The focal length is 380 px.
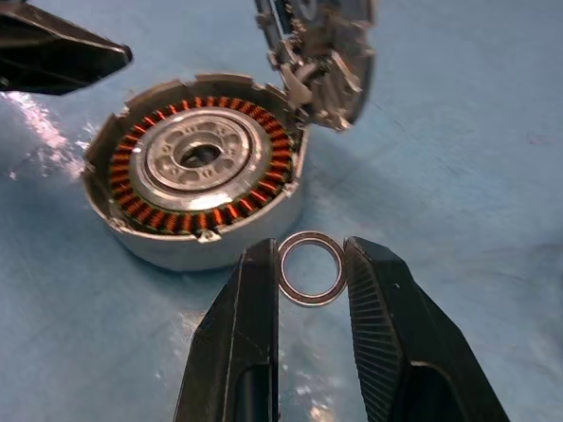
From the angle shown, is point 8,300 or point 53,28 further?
point 8,300

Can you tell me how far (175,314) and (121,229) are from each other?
0.130 ft

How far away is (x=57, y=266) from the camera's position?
16.2 cm

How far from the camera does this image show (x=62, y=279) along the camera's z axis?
0.158 metres

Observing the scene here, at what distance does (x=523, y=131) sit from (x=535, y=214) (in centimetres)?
5.3

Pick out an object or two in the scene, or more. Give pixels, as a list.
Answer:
- thin ring [296,293]

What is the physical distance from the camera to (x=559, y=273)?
0.146 metres

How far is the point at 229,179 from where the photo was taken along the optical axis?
153 mm

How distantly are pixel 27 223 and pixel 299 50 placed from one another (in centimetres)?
15.1

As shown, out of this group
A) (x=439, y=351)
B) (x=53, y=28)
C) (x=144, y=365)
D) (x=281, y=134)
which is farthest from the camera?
(x=281, y=134)

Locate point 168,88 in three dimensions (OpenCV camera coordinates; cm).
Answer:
(-5.6, -6.0, 18.1)

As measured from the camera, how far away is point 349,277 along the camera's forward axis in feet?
0.319

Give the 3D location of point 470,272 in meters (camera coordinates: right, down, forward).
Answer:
(0.074, 0.024, 0.149)

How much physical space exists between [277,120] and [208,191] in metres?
0.047

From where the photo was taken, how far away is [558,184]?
17.1cm

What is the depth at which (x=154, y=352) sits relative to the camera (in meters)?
0.137

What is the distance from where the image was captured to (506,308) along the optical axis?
140mm

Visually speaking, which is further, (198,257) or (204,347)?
(198,257)
